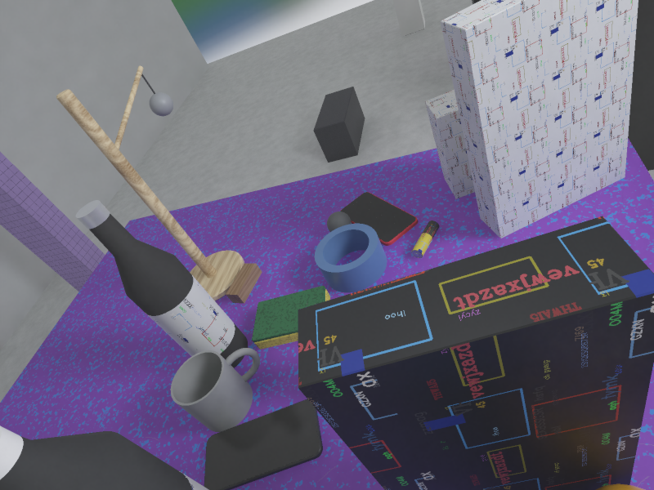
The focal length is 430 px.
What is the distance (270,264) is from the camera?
2.579 feet

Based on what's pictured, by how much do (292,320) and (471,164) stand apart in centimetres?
33.5

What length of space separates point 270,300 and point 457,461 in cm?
41.7

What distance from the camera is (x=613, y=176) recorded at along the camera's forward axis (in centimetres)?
61.1

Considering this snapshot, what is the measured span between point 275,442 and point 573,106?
0.544 m

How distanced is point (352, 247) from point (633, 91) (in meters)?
1.156

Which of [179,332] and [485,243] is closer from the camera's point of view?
[179,332]

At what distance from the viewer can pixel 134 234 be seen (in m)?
1.076

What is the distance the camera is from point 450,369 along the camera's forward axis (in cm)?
23.0

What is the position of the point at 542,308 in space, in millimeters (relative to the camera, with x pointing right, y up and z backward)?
(106, -31, -212)

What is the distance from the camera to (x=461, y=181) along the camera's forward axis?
27.51 inches

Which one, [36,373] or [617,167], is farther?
[36,373]

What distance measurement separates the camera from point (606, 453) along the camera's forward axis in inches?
12.32

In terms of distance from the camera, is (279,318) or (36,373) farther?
(36,373)

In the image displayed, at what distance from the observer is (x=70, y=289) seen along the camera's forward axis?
7.963 feet

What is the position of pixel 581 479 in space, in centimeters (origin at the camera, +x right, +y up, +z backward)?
(20.3, -18.7, -34.4)

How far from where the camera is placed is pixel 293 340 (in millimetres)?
629
